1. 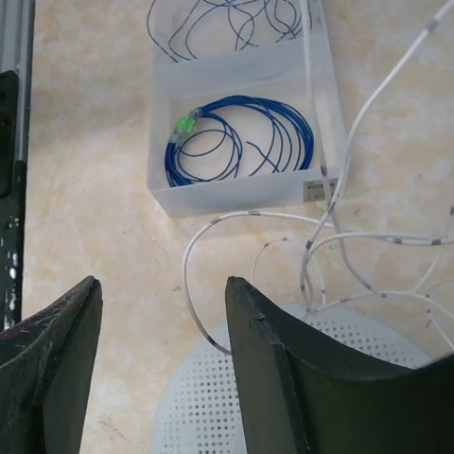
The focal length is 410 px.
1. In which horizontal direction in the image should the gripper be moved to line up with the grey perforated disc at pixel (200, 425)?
right
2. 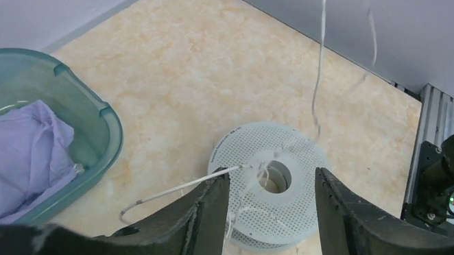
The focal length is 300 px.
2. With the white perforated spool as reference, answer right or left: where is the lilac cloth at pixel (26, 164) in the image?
left
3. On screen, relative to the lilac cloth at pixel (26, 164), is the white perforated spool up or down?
down
